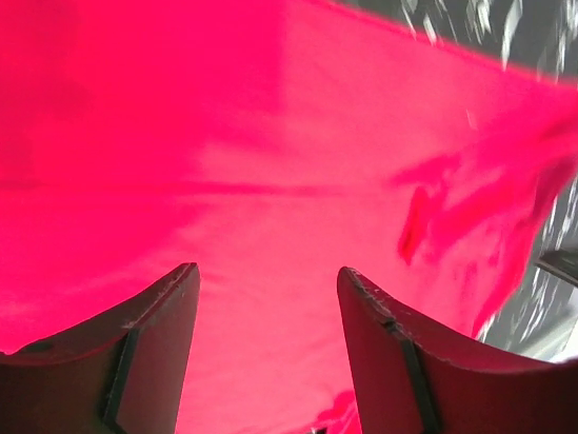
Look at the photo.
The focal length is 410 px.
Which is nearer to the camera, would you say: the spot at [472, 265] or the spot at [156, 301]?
The spot at [156, 301]
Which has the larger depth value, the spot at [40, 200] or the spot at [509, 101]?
The spot at [509, 101]
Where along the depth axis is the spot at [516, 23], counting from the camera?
32 centimeters
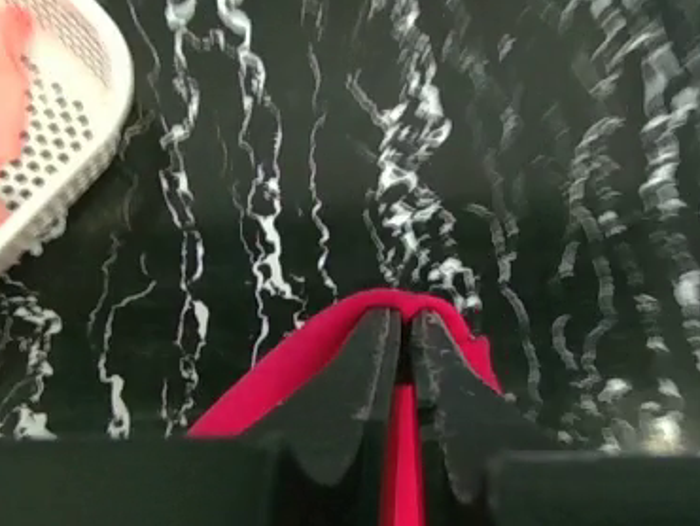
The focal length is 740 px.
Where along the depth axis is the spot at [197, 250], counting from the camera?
54 centimeters
